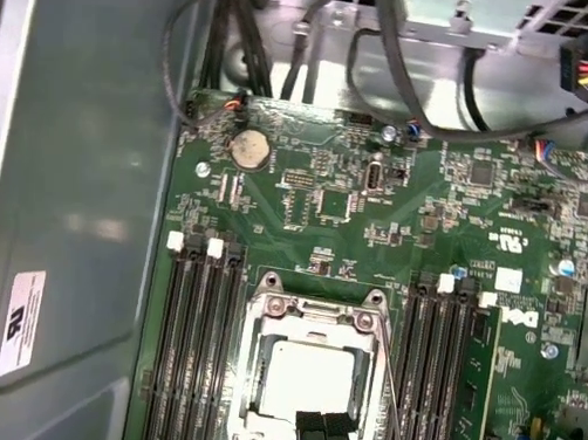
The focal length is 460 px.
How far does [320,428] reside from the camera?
0.128 m

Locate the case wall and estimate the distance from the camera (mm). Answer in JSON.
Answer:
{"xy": [77, 183], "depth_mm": 157}

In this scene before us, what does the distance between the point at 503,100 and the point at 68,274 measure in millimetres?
238

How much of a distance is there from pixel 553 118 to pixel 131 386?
27.5cm

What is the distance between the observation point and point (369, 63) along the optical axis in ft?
0.876

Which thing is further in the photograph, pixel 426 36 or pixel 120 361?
pixel 120 361

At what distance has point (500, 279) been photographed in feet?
0.793

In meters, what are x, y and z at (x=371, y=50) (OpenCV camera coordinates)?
(0.044, -0.097, 0.268)

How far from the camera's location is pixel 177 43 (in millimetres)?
231

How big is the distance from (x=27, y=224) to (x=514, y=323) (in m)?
0.226

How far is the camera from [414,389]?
23.5cm

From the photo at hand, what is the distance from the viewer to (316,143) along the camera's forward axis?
0.250 metres

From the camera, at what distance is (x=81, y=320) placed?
6.88 inches

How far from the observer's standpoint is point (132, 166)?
7.99 inches

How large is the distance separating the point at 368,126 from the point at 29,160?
168 mm

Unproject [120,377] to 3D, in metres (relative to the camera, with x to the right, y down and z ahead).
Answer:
(-0.087, 0.079, 0.227)

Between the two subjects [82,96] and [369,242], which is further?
[369,242]

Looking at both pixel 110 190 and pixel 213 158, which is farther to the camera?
pixel 213 158
